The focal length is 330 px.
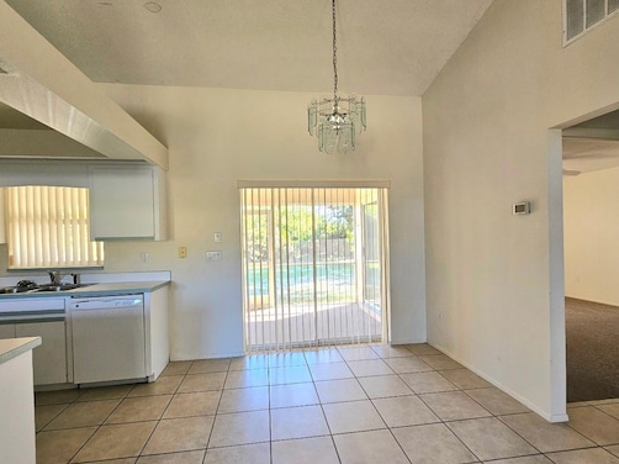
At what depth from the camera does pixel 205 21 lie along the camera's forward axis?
296cm

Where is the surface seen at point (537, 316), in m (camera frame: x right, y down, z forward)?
(1.77, 0.66, 2.56)

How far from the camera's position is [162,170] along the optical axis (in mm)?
3654

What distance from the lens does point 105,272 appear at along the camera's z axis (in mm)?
3698

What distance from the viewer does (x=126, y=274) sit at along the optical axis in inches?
147

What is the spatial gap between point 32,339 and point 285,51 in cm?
314

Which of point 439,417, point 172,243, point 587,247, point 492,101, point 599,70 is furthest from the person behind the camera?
point 587,247

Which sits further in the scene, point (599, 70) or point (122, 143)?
point (122, 143)

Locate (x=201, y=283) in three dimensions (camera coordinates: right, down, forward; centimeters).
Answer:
(-127, 60, 388)

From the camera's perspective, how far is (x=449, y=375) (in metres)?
3.29

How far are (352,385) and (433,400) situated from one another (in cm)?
72

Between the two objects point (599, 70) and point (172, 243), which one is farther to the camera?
point (172, 243)

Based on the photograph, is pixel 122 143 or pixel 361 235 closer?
pixel 122 143

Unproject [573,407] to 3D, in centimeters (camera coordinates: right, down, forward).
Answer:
(214, 142, 266)

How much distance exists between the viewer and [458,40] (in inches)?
132

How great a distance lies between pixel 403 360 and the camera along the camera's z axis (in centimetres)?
369

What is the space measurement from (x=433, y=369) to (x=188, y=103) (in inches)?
158

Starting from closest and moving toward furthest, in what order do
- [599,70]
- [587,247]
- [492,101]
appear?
1. [599,70]
2. [492,101]
3. [587,247]

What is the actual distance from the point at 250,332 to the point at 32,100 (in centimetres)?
307

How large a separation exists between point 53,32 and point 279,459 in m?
3.93

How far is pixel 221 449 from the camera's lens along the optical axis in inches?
87.1

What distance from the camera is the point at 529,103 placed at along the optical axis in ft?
8.47

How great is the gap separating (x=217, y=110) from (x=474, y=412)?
3.93 meters
